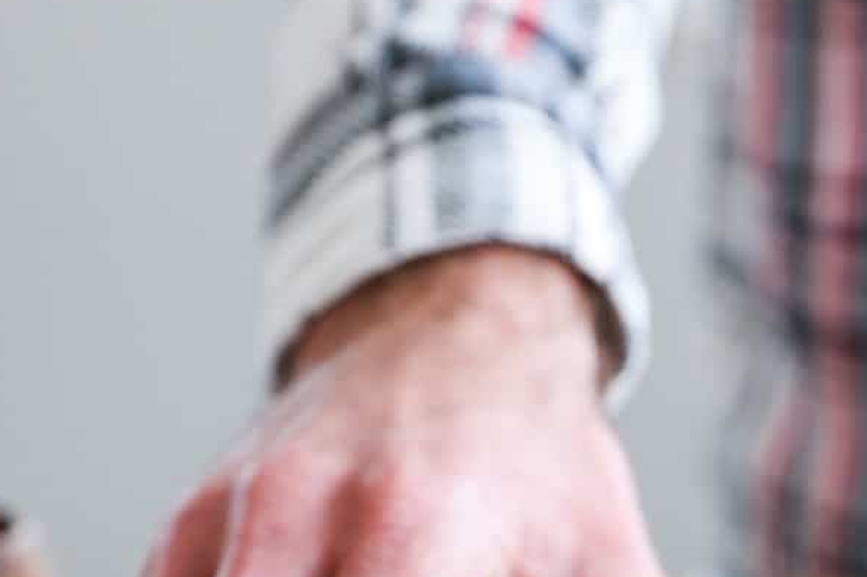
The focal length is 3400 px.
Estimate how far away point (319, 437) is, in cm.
74.8
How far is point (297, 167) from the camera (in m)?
0.931
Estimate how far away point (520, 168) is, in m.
0.872
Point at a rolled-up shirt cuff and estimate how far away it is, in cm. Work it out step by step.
Pixel: (451, 211)
Endpoints: (273, 214), (621, 217)
Apparent size = √((621 − 273)² + (217 − 214)²) = 348 px
Physical size ≈ 9.0 cm
Distance from the camera = focal length × physical size / apparent size = 3400 × 9.0 / 348 = 87.9 cm
